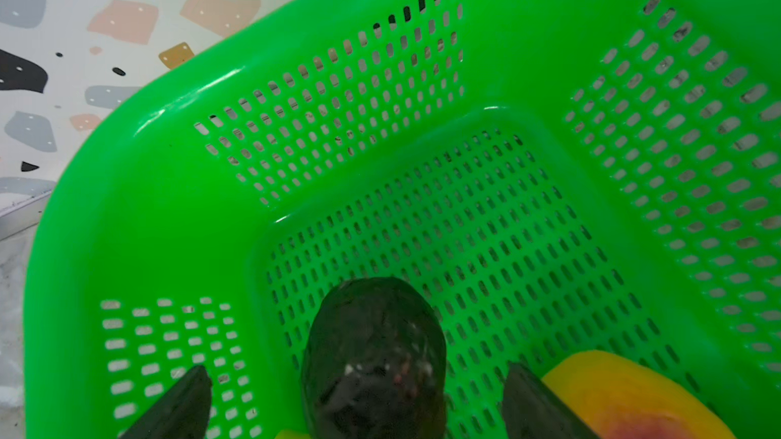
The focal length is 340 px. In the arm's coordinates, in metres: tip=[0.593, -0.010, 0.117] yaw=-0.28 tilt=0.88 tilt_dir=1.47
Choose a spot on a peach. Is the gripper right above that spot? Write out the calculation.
Peach: pixel (659, 424)
Spot straight below the gripper: (359, 378)
Offset right in the image ≈ 0.088 m
Offset up in the image ≈ -0.013 m
Image right, in the arm's axes = (cos(yaw), sin(yaw)) = (cos(-0.28), sin(-0.28)) = (0.961, -0.276)
Image up, in the arm's axes = (-sin(yaw), cos(yaw)) = (0.276, 0.961)
Move = offset right × image right + offset up × image up = 0.088 × (0.961, -0.276) + (-0.013) × (0.276, 0.961) = (0.081, -0.037) m
New position = tip + move = (0.593, -0.010) + (0.081, -0.037) = (0.674, -0.047) m
Distance to move = √(0.081² + (-0.037)²) = 0.089 m
Lined up (within 0.02 m)? 0.089 ≥ 0.02, so no
